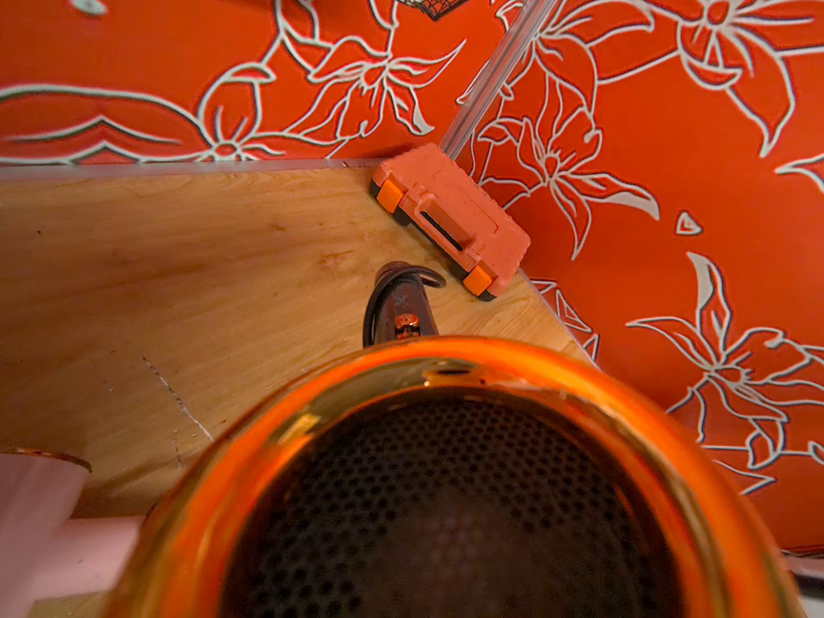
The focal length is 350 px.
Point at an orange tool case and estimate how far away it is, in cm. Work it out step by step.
Pixel: (422, 187)
Edge pixels: (391, 158), (513, 276)
Size in pixels = sqrt((513 - 391)**2 + (276 - 158)**2) = 170 px
True size ~ 26.3 cm
Depth = focal length * true size / size in pixels = 350 * 26.3 / 170 = 54.1 cm
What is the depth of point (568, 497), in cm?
7.2
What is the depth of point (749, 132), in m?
0.514
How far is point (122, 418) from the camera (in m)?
0.256
